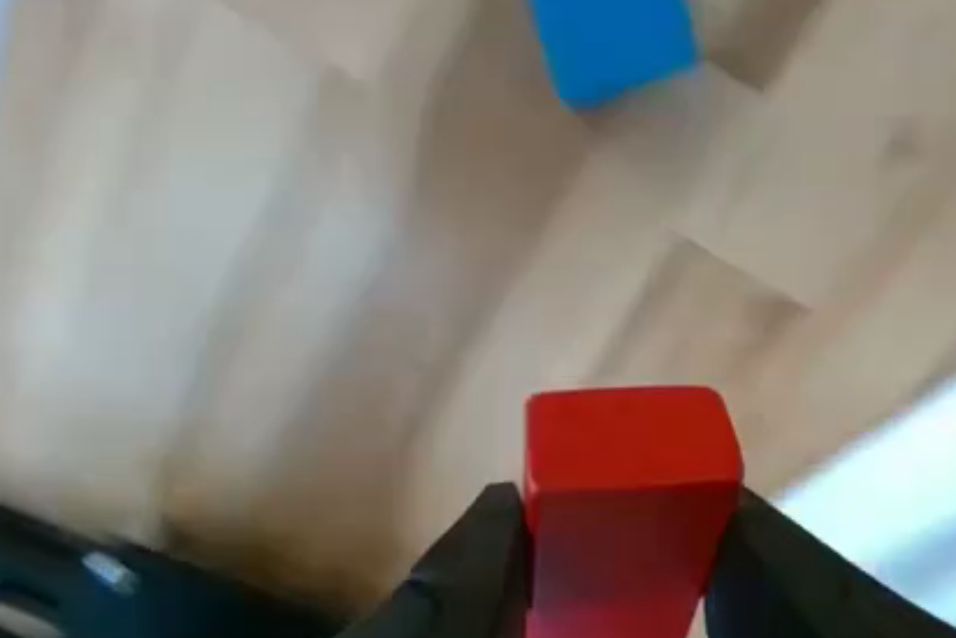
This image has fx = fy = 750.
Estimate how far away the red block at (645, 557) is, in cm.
9.5
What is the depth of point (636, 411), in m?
0.093
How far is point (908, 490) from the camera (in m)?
0.244
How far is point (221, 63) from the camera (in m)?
0.187
